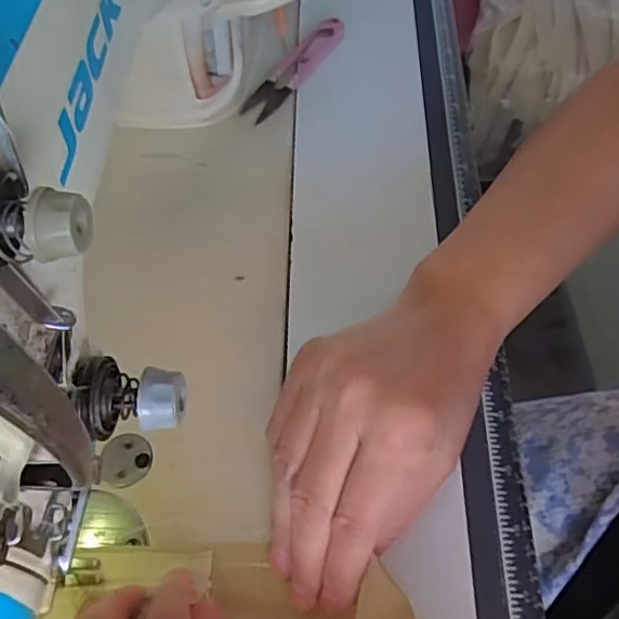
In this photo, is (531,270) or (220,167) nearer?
(531,270)

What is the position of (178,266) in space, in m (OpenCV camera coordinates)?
(-0.074, -0.024, 0.356)

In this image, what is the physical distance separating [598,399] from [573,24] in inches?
15.95

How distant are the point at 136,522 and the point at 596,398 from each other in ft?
1.139

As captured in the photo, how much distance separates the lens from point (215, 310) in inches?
13.61

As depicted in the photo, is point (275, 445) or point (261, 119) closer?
point (275, 445)

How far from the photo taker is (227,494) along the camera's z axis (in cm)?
30.0

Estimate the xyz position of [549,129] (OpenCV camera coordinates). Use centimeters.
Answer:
(13.1, -9.9, 35.0)

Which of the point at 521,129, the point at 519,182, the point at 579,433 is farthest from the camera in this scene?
the point at 521,129

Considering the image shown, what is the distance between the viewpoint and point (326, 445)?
24.7 centimetres

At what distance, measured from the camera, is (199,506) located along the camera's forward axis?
0.970 feet

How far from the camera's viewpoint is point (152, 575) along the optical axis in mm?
278

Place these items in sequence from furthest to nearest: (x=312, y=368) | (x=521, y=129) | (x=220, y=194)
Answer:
(x=521, y=129) > (x=220, y=194) > (x=312, y=368)

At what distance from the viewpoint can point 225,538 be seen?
28.8 cm

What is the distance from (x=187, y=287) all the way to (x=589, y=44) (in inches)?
21.27

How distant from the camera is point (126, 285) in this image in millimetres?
348

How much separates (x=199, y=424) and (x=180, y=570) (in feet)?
0.222

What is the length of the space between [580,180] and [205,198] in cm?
20.5

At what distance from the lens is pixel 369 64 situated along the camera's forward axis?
1.475ft

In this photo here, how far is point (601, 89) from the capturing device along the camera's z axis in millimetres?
352

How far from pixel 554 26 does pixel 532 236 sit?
1.529 feet

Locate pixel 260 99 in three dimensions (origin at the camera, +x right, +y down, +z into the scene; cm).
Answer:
(-3.2, -13.8, 41.2)

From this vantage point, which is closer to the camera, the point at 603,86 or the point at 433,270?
the point at 433,270
